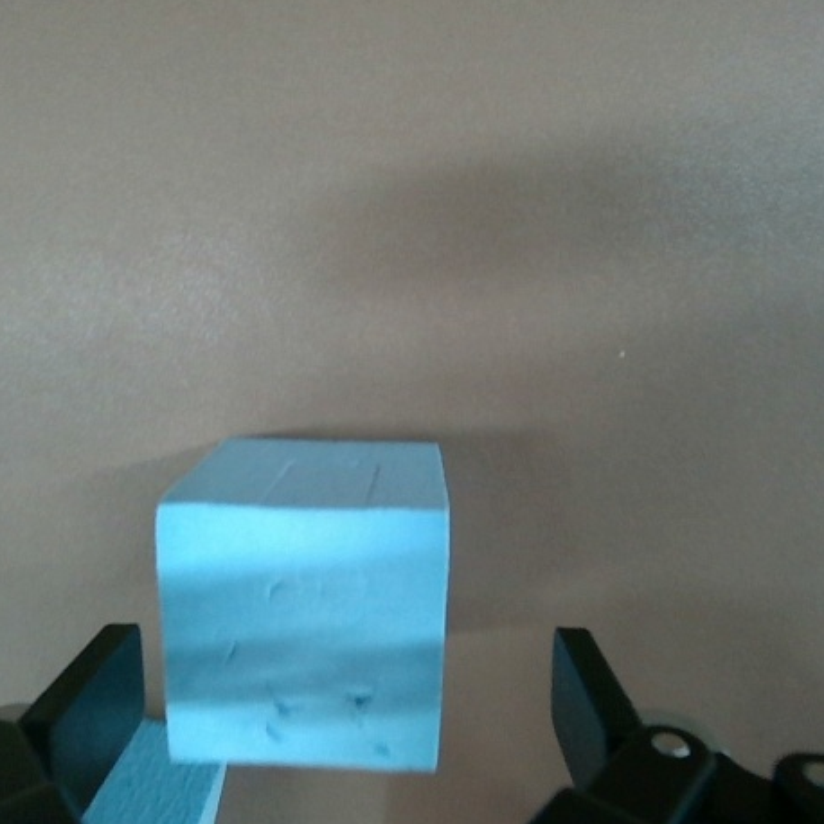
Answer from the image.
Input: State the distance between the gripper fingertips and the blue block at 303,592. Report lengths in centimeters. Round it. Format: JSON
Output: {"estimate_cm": 3}
